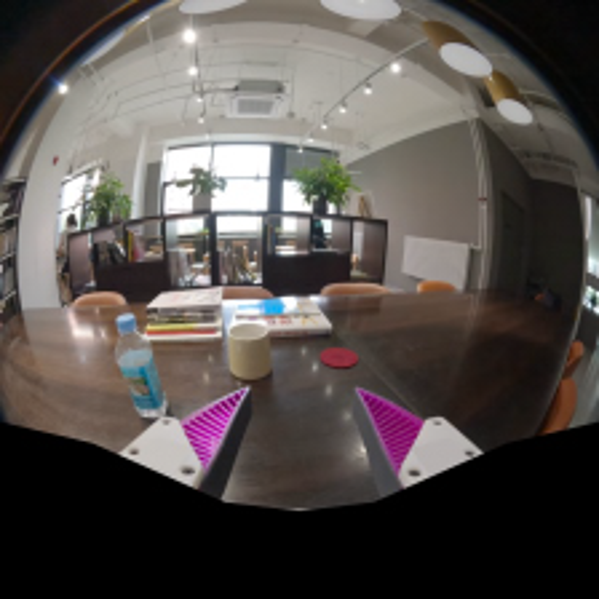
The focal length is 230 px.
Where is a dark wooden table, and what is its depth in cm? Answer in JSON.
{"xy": [455, 362], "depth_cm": 48.0}
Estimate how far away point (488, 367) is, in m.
0.431
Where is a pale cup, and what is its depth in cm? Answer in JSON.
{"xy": [247, 346], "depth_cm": 41.6}
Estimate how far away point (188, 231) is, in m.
5.233
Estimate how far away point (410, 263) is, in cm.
375.1
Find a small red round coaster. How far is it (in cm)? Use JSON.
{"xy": [338, 356], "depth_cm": 52.5}
